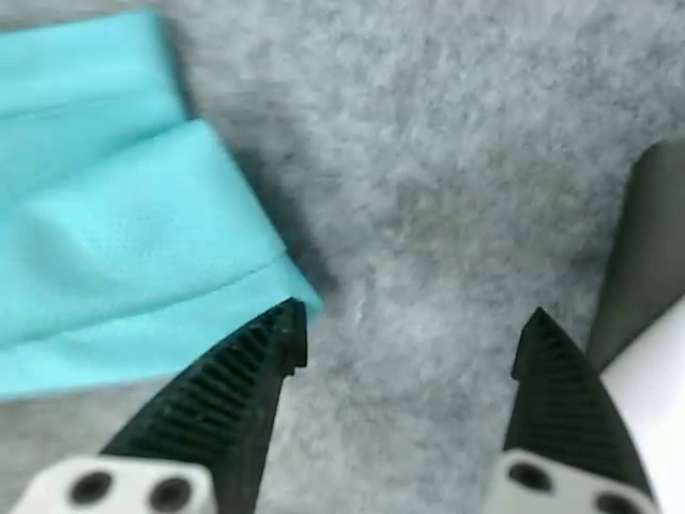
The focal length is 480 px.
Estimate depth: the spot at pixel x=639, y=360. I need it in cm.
12.0 cm
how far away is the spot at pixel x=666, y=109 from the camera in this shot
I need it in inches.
4.5 in
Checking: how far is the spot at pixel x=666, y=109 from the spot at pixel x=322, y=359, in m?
0.112 m
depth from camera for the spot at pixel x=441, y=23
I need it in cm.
10.7 cm
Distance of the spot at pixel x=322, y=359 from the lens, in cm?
15.3 cm
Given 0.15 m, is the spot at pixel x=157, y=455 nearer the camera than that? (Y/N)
Y
